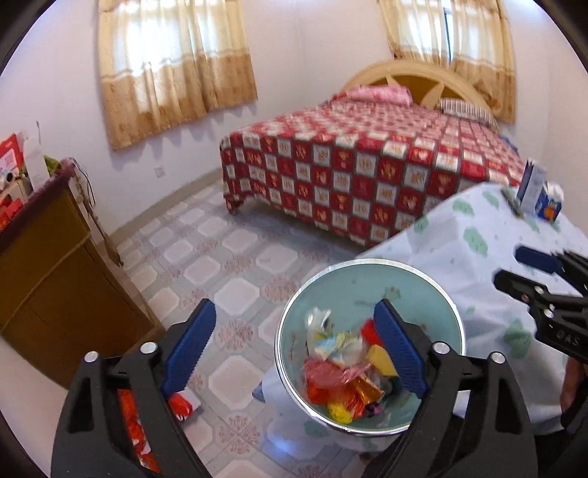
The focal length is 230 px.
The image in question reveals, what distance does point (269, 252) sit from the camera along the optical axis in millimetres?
1231

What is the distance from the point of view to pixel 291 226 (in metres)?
1.383

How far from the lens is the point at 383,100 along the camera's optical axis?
1.746 metres

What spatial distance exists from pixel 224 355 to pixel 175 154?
66.15 inches

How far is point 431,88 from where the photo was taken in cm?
167.4

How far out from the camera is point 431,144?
0.666 m

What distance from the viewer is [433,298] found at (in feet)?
0.819

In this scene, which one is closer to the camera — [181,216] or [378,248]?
[378,248]

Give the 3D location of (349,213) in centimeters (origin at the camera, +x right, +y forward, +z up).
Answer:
(23.5, 95.1, 12.3)

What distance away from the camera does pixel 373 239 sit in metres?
0.942

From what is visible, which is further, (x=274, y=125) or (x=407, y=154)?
(x=274, y=125)

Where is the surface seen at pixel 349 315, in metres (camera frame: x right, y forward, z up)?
(0.091, 0.353, -0.121)

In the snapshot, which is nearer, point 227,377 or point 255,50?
point 227,377

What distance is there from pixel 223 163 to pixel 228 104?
1.015 metres

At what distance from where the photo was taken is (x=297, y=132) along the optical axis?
931 mm

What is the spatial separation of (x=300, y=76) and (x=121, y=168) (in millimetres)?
2395

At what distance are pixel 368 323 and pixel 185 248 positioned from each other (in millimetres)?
1297

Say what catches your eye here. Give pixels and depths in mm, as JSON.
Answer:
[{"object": "round pale-green trash bin", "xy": [368, 263], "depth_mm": 299}, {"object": "yellow sponge", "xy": [380, 360], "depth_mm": 273}, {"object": "crumpled pink plastic bag", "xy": [327, 371], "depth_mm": 267}]
